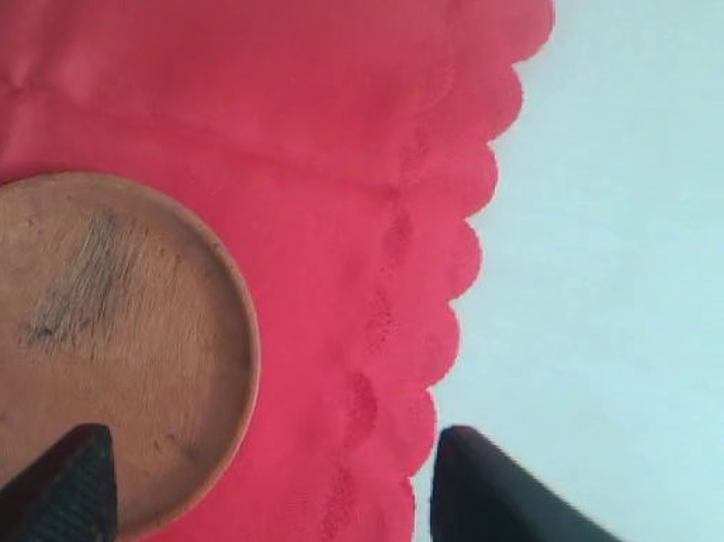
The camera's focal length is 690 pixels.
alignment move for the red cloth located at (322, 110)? Just 2.3 centimetres right and 4.0 centimetres up.
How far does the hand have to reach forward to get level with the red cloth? 20.2 centimetres ahead.
